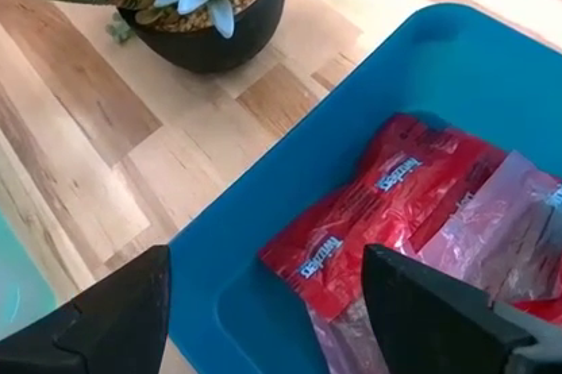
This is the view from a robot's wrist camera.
Q1. Gripper-to-blue bin near column 458, row 70 alignment offset, please.
A1. Right 9.6 cm, then up 3.5 cm

Q2. Find the distance between the blue bin near column 458, row 70 and the camera.
A2. 20.6 cm

